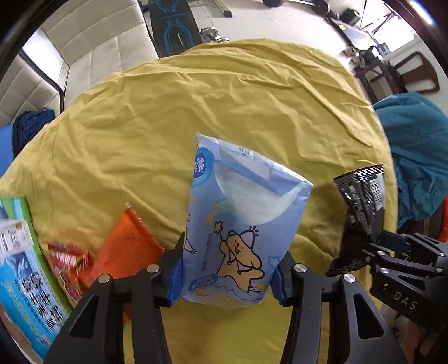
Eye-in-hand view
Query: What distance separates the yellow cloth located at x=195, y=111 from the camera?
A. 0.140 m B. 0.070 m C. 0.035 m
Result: A
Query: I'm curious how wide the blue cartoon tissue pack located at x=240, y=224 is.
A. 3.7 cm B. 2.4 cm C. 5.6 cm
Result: C
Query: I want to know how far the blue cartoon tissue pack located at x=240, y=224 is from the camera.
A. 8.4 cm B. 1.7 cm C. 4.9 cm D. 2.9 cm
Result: A
